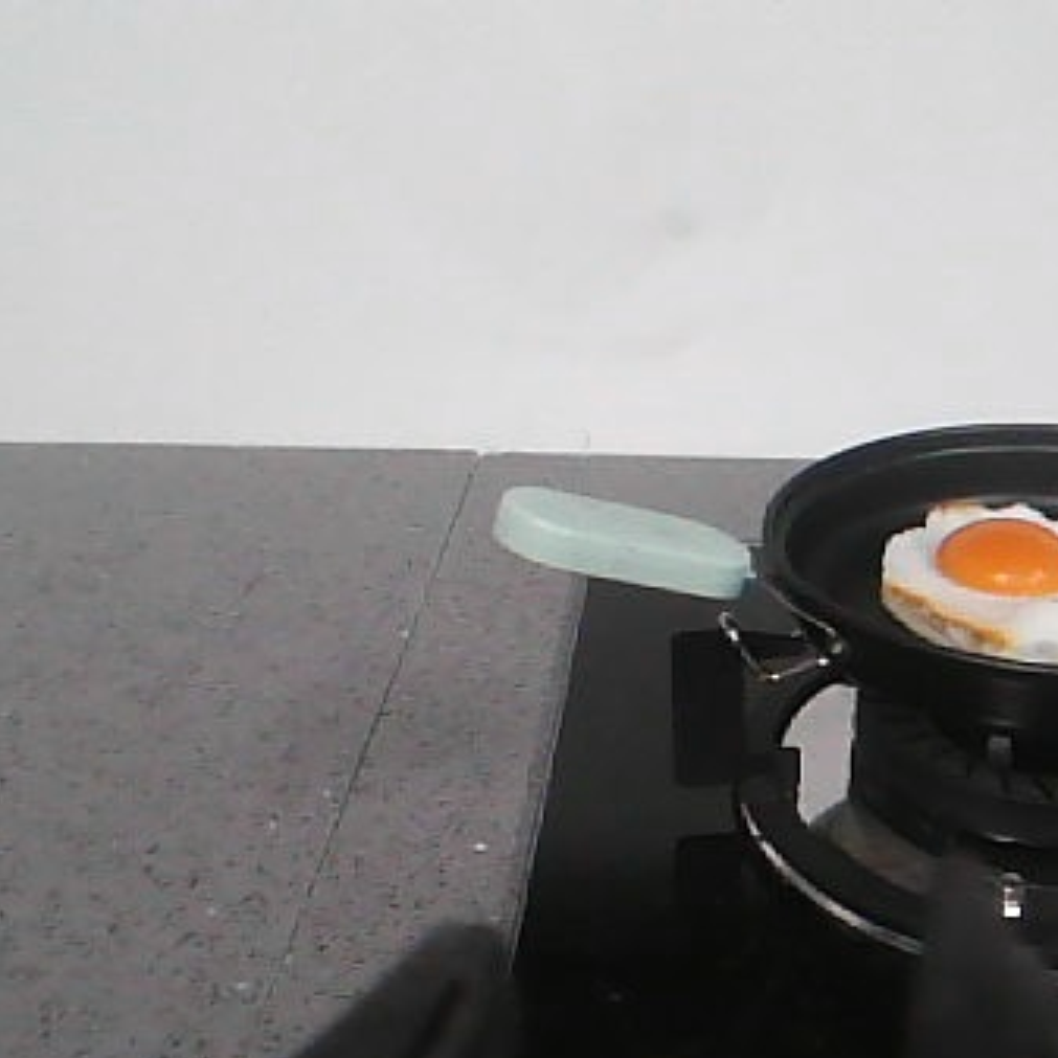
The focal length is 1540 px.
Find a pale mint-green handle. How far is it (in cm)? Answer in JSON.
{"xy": [569, 532], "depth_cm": 35.5}
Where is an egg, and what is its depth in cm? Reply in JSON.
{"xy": [1009, 582], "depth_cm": 43.0}
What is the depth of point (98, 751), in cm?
48.9
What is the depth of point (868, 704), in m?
0.439
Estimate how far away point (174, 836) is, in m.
0.451
